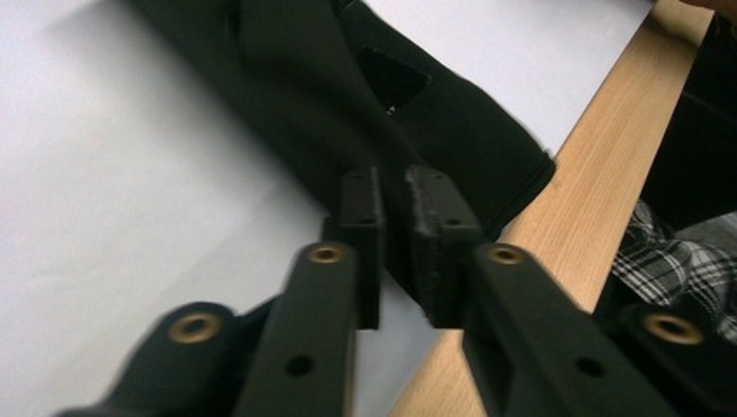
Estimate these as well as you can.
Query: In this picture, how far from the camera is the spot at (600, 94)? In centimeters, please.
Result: 21.2 cm
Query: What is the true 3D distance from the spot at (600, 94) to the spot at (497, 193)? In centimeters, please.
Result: 12.7 cm
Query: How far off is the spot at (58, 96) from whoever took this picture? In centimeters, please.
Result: 12.5 cm
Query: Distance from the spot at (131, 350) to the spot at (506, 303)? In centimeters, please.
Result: 9.6 cm
